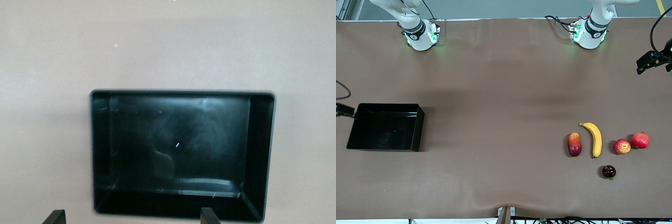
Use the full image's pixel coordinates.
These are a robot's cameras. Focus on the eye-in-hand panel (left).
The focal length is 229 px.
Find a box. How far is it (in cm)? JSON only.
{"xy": [181, 153], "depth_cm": 50.8}
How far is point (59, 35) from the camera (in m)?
0.498
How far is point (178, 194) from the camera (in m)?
0.517
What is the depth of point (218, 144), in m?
0.496
